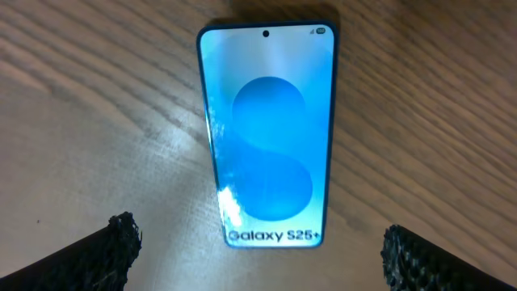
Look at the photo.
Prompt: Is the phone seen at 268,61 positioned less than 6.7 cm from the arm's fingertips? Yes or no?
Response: no

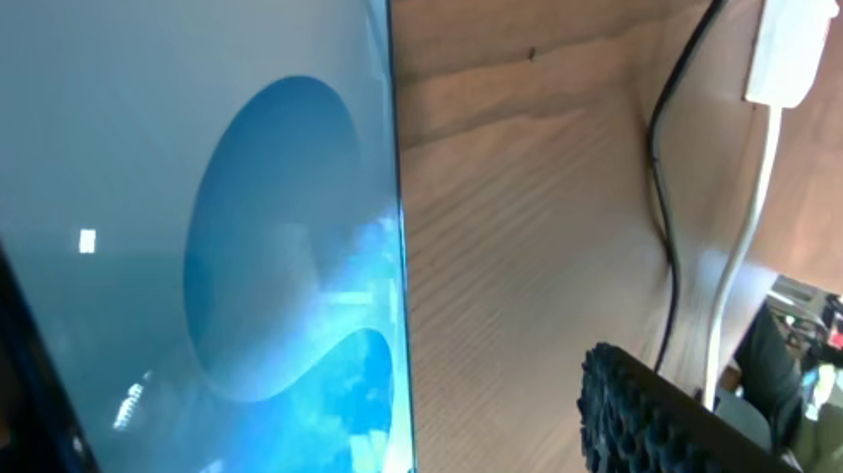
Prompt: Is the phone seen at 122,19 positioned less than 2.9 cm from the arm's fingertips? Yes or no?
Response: no

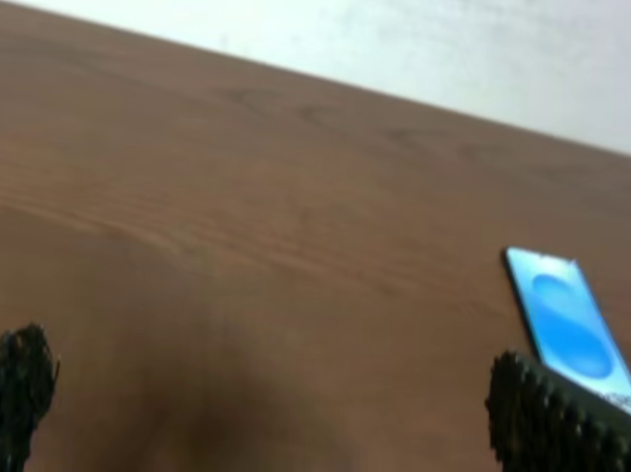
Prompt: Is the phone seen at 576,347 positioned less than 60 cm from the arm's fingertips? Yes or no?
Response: yes

